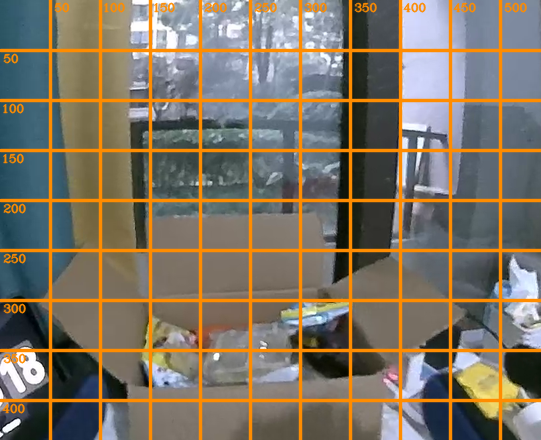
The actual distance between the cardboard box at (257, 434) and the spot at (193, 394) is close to 2.9 inches.
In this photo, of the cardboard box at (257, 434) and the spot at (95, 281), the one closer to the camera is the cardboard box at (257, 434).
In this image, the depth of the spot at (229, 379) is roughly 14.3 inches.
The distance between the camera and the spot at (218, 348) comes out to 16.2 inches.
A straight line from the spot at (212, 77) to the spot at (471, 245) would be 23.4 inches long.
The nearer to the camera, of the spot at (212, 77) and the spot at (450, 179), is the spot at (212, 77).
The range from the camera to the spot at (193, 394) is 13.6 inches.
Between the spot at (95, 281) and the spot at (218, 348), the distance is 6.7 inches.
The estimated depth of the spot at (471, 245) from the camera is 30.3 inches.
